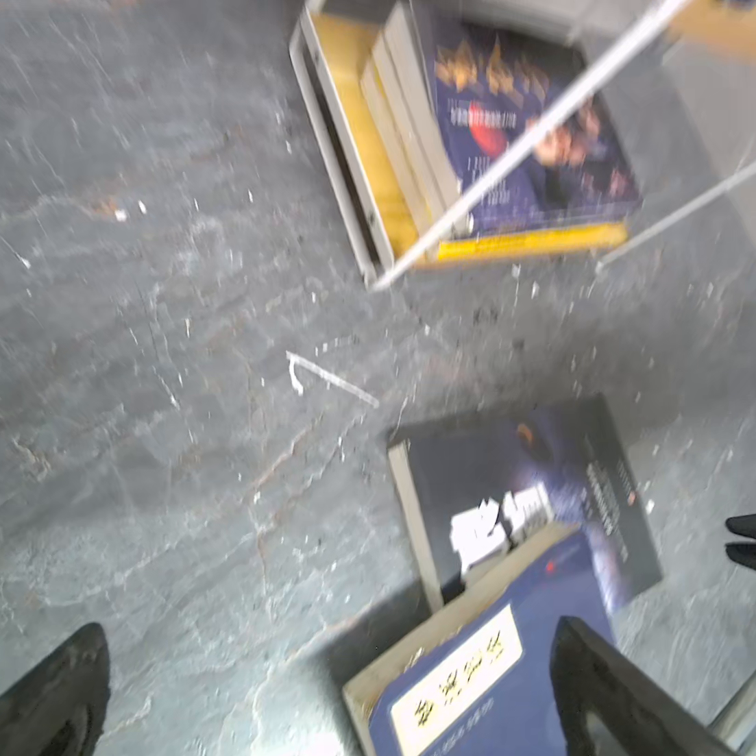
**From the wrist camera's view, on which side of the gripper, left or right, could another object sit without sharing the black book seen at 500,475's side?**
Left

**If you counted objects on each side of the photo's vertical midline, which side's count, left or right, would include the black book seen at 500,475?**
Right

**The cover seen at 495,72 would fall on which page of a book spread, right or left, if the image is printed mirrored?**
Left

